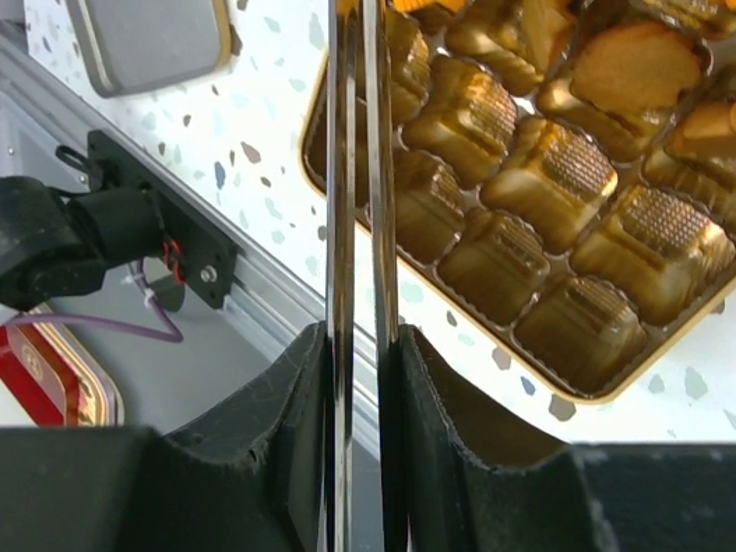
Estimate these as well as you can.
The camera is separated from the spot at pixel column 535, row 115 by 21.9 cm.
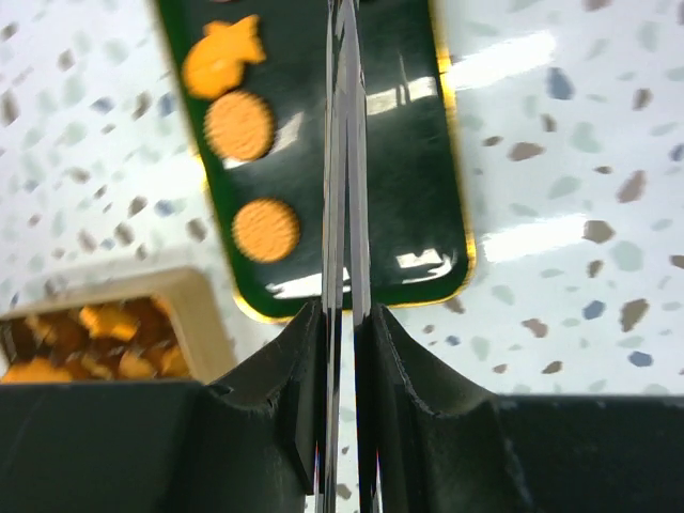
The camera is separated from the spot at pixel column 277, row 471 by 6.7 cm.
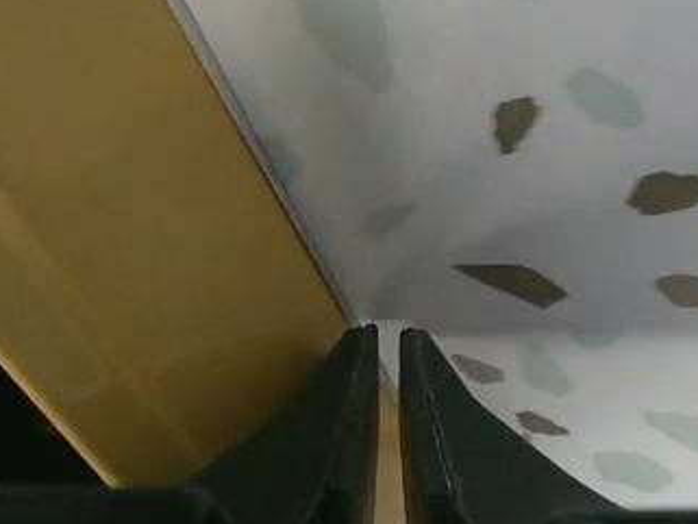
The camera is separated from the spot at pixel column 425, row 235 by 14.1 cm.
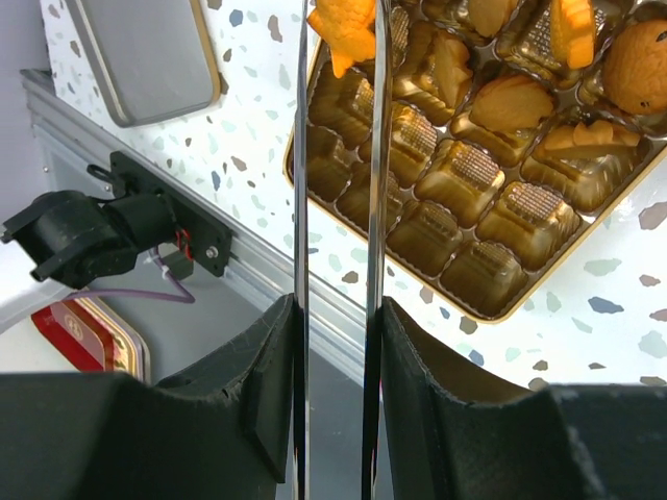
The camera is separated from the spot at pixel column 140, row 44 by 40.3 cm.
